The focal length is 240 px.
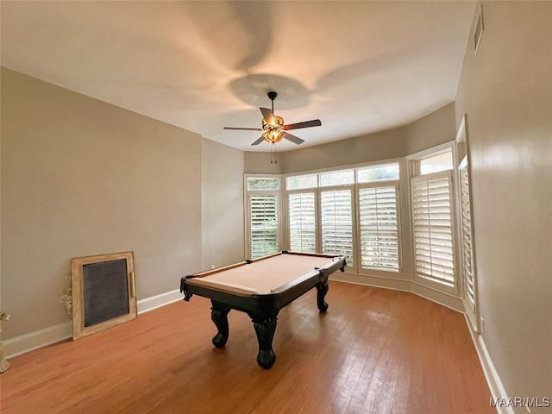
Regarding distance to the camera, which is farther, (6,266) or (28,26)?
(6,266)

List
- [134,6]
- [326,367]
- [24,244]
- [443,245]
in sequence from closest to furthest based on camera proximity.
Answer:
[134,6] → [326,367] → [24,244] → [443,245]

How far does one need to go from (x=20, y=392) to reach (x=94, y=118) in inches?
118

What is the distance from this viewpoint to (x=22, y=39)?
6.97ft

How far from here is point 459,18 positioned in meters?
1.95

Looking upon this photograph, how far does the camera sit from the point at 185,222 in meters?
4.34

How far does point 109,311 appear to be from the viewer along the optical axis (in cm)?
318

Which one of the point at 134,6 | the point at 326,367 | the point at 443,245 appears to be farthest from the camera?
the point at 443,245

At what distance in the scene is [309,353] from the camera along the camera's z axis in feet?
8.05

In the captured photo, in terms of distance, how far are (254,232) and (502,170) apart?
4.73 m

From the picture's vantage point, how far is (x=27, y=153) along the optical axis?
8.68ft

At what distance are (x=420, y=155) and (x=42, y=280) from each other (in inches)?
219

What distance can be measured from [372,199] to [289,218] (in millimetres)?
1966

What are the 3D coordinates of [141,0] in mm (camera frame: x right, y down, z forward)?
(-980, -1510, 1743)

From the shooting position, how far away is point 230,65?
2.51 m

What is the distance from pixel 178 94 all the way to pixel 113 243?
7.38 ft

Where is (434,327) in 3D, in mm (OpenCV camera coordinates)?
(1941, 1475, 2924)

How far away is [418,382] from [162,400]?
2080mm

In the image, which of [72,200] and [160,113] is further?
[160,113]

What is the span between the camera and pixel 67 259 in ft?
9.56

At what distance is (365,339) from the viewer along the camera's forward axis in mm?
2689

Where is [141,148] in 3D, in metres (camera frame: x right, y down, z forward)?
(-2.10, -0.91, 3.71)

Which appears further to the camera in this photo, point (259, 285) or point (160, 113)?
point (160, 113)
